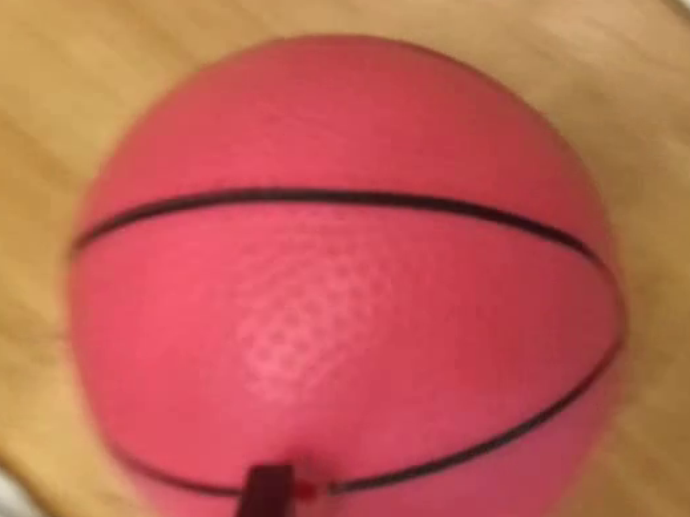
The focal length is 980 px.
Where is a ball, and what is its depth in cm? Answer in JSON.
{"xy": [342, 306], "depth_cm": 15.5}
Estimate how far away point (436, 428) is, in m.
0.161
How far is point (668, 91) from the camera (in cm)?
25.4
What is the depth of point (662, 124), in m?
0.256
